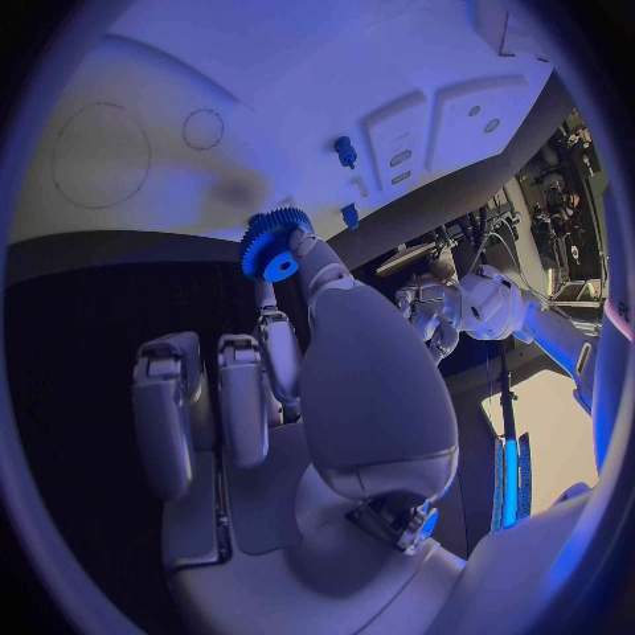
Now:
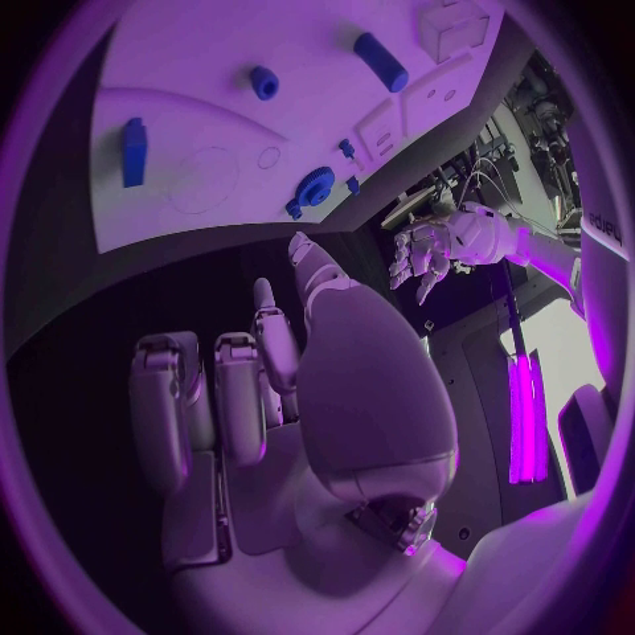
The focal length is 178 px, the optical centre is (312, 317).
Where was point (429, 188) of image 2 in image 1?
[429, 244]
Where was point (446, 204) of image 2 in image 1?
[444, 263]
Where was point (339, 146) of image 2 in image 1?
[334, 145]
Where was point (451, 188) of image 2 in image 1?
[451, 248]
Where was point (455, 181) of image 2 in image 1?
[456, 242]
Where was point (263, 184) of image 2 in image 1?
[204, 178]
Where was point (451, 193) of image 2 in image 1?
[451, 253]
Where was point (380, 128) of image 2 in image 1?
[399, 137]
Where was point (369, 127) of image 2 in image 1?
[385, 127]
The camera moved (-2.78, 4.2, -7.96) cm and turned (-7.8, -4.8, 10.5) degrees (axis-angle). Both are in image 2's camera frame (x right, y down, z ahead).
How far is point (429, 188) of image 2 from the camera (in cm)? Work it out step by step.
Same point in image 1: (429, 244)
Lens distortion: too large to triangulate
Depth ≈ 120.8 cm
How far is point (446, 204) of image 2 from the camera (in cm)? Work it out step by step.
Same point in image 1: (444, 263)
Lens distortion: too large to triangulate
Depth ≈ 121.6 cm
